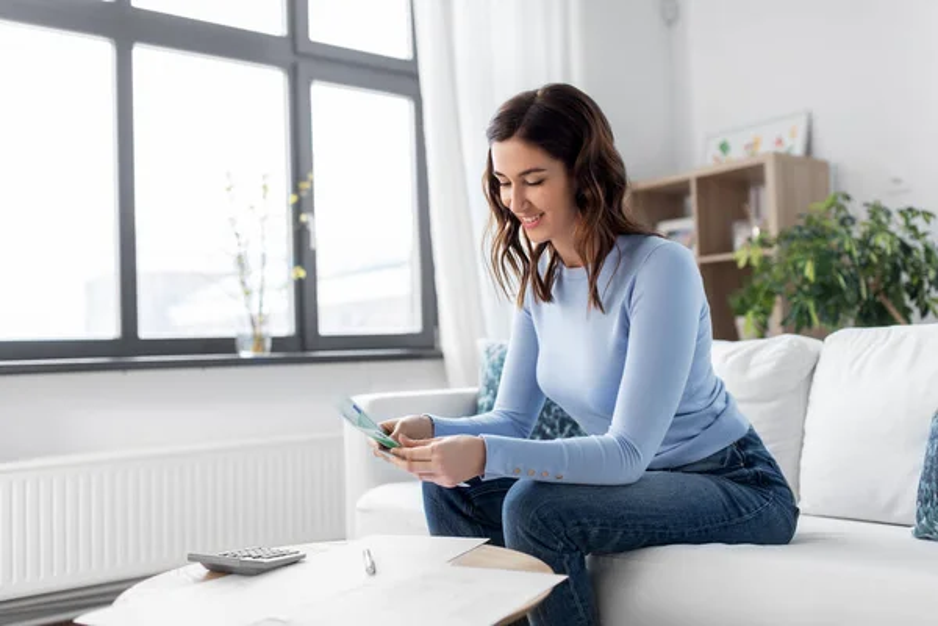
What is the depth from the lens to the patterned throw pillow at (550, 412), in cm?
238.1
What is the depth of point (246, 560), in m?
1.193
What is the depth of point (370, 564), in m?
1.134
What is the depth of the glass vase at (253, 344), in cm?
293.6
